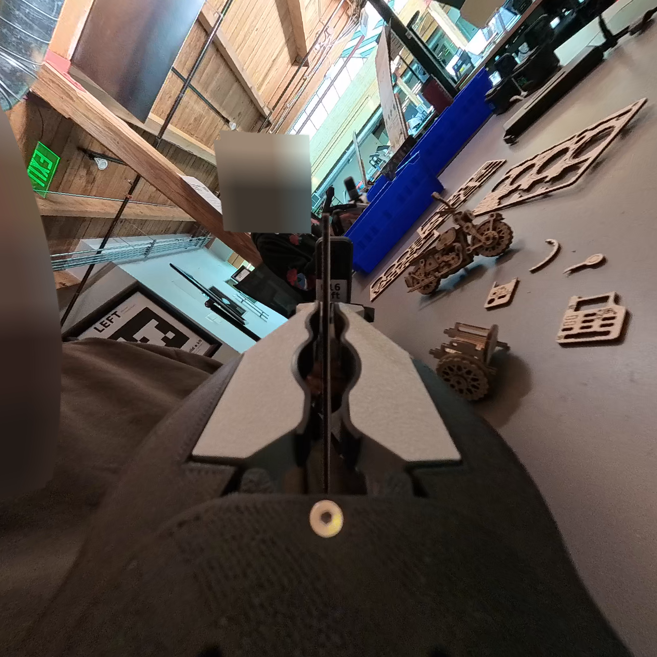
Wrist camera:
In the comparison between the spot at (15, 3) and the wooden motorcycle @ (458, 248), the closer to the camera is the wooden motorcycle @ (458, 248).
The z-distance from the camera to the slotted panel @ (592, 320) is 15.7 cm.
In the real scene, the wooden motorcycle @ (458, 248) and the wheeled sub-assembly @ (465, 359) are separated by 16.6 cm, point to point.
The straight-line distance between the slotted panel @ (592, 320) and the spot at (280, 441) is 18.7 cm.
As for the spot at (179, 424) and the spot at (322, 17), the farther away is the spot at (322, 17).
The spot at (543, 50) has a depth from the camera of 53.3 cm.
Measured from the camera, the wheeled sub-assembly @ (465, 359) is 17.8 cm away.
